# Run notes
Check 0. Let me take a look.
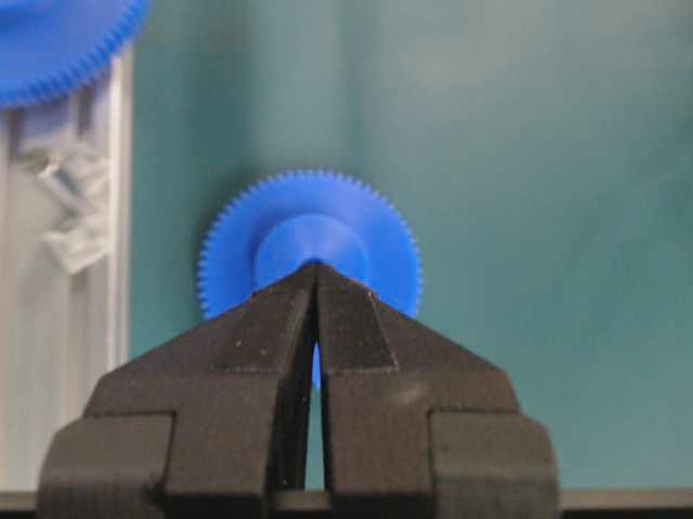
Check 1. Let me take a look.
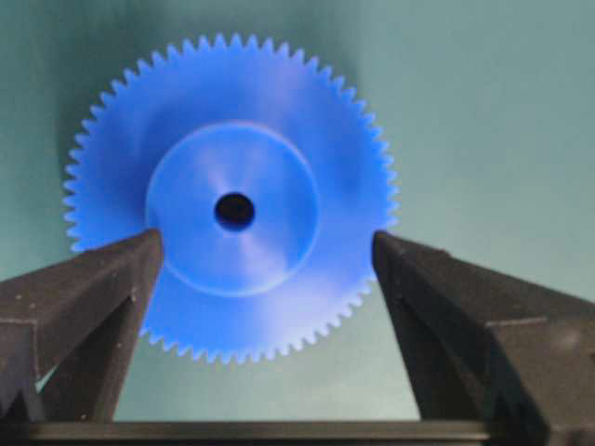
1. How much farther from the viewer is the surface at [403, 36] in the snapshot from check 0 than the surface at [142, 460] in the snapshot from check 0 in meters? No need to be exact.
Looks like 0.25 m.
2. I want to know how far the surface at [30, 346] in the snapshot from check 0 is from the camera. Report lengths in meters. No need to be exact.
About 0.30 m.
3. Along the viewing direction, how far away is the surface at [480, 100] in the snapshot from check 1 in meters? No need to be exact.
About 0.19 m.
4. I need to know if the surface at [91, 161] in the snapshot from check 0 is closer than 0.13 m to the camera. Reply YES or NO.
NO
